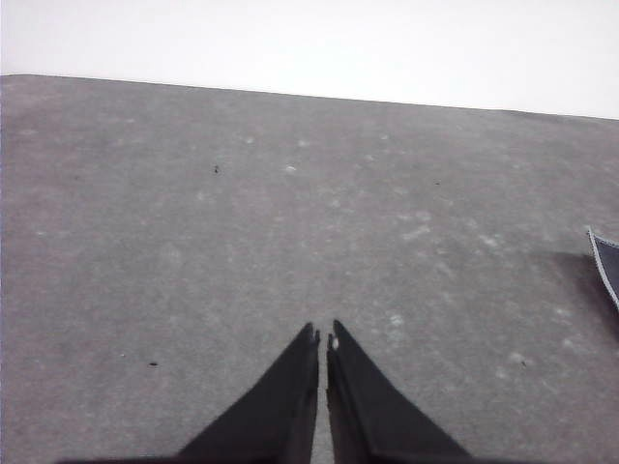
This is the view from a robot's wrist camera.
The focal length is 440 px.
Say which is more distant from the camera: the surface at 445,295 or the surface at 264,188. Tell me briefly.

It would be the surface at 264,188.

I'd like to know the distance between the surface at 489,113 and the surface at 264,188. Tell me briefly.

Around 18.8 inches, point to point.

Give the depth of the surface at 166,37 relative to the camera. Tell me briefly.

That's 25.6 inches.

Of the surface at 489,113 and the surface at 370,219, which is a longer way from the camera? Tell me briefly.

The surface at 489,113 is farther.

